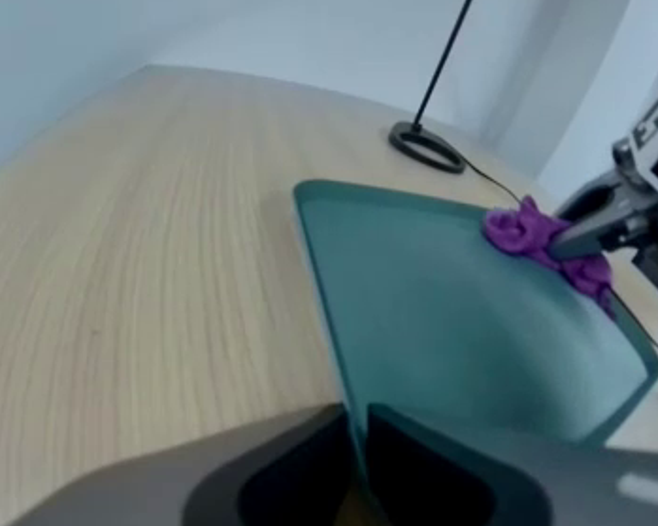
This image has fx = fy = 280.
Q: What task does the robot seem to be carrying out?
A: Wiping a tray with a cloth
Q: The point at (287, 340) and the point at (489, 246): which is further from the camera?
A: the point at (489, 246)
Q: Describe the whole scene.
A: A teal tray is on a light wood-grain table, with the dark jaws of a gripper at its near edge. On the right, another robotic gripper holds a bunched purple cloth against the tray. Behind it, a thin black pole rises from a ring-shaped base with a cable nearby, in front of pale walls.
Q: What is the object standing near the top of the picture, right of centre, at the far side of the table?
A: A thin black pole on a ring-shaped base
